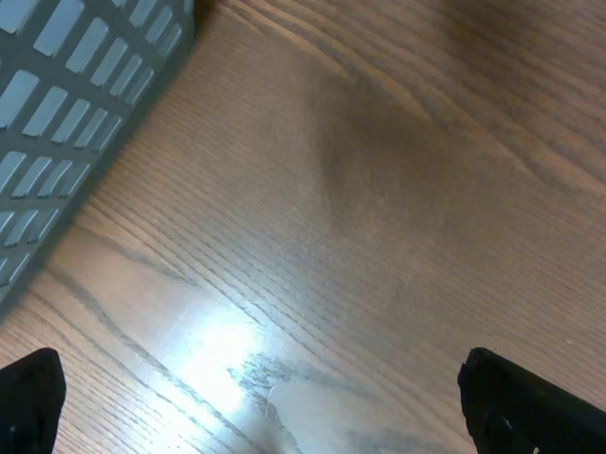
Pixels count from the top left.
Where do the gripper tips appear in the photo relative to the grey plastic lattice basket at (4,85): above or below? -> below
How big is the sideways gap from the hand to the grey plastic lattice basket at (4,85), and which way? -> 9.9 centimetres to the left
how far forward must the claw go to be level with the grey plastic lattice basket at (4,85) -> 9.8 centimetres
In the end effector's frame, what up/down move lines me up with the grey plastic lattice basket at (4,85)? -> 5.1 centimetres up
